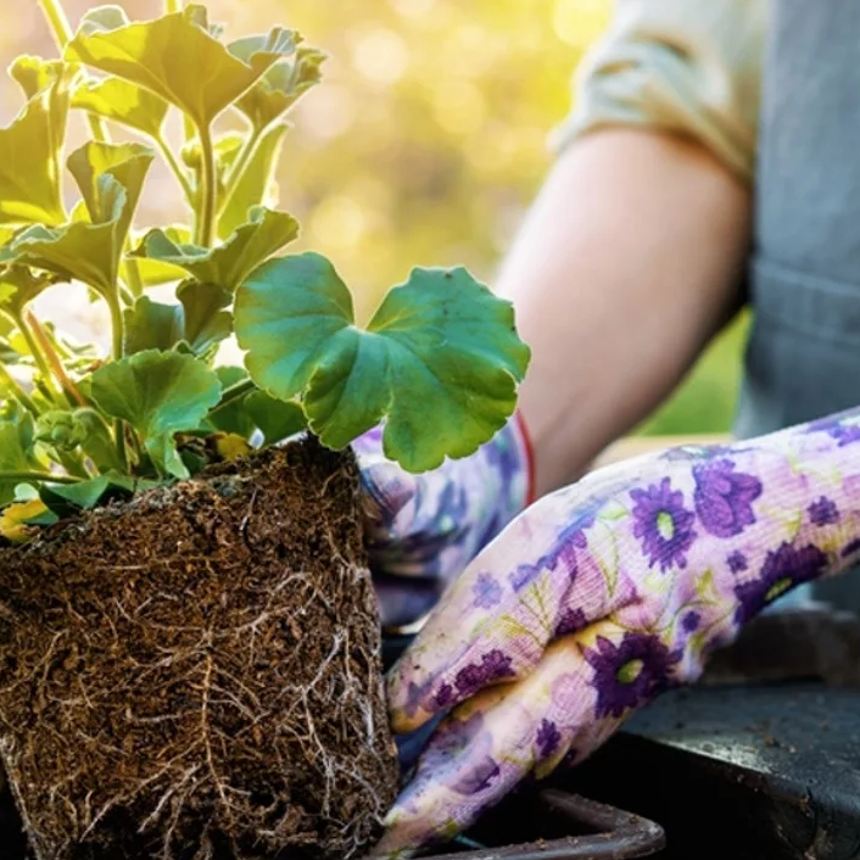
Find the depth of the exposed root ball. No need to be exact. Reply in plain English.
Measured from the camera, the exposed root ball is 76 cm away.
So how far is the geranium plant located at [128, 374] from the exposed root ball located at [184, 679]? No need to be exact. Reply in plain English.
In the real scene, the geranium plant located at [128, 374] and the exposed root ball located at [184, 679] are separated by 8 cm, point to point.
Estimate the distance from the camera to the floral gardening glove located at [642, 592]. No need to be exact. Reply in plain English.
From the lens, the floral gardening glove located at [642, 592] is about 83 cm away.
What's the depth to the geranium plant located at [128, 374]? No need to be exact. Reply in plain English.
From where the picture was taken, the geranium plant located at [128, 374] is about 76 cm away.
For this image, determine the depth of the spot at [33, 511]. No need to be exact. Reply in plain English.
From where the picture was taken, the spot at [33, 511] is about 77 cm away.
how far past the spot at [465, 630] is the spot at [802, 288], depth-wise
No need to be exact. Reply in plain English.
From the viewpoint, the spot at [802, 288] is farther than the spot at [465, 630] by approximately 36 cm.
Please compute the straight-line distance between the spot at [465, 630] and the floral gardening glove located at [642, 592]. No need to be exact. Reply in plain English.
Going straight from the spot at [465, 630] to the floral gardening glove located at [642, 592] covers 5 cm.
Estimate the camera's range to the spot at [306, 339]. No need to be exact. Reply in plain English.
The spot at [306, 339] sits 76 cm from the camera.
